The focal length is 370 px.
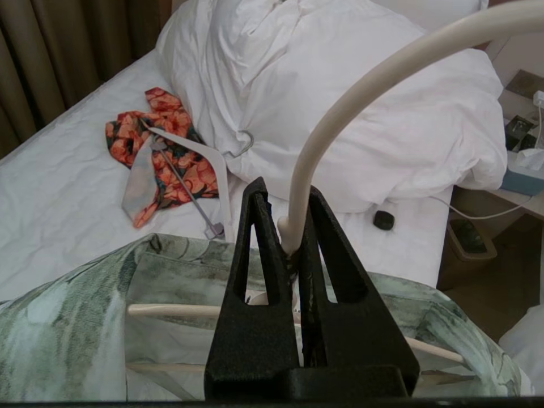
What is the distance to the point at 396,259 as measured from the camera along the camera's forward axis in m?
0.992

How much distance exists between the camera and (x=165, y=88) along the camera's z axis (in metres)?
1.223

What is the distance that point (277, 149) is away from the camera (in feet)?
3.136

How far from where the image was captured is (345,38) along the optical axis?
94.0 centimetres

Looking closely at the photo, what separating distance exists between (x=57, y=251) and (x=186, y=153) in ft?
1.370

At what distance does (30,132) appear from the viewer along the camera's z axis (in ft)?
5.419

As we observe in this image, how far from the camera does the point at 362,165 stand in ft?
3.084

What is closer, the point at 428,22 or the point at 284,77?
the point at 284,77

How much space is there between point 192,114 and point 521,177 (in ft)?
3.755

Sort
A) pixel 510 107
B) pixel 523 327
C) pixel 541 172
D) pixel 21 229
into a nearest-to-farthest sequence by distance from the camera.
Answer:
pixel 21 229
pixel 523 327
pixel 541 172
pixel 510 107

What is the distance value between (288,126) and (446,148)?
0.424 metres

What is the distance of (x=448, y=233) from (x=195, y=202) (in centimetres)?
105.7

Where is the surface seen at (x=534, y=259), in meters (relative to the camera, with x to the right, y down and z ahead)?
(1.071, 0.229, 1.535)

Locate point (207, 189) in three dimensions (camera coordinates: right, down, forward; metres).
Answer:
(-0.181, -0.040, 1.015)

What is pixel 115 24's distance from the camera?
183.2 cm

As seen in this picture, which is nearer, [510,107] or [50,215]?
[50,215]

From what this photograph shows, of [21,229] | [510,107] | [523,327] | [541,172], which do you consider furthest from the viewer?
[510,107]

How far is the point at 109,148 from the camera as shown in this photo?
3.408 ft

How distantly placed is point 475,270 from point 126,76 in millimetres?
1526

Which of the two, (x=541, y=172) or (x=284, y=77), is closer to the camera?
(x=284, y=77)

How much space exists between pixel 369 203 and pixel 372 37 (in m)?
0.428

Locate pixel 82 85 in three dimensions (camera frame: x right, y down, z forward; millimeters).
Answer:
(-967, -602, 1817)

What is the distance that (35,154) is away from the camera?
987 mm
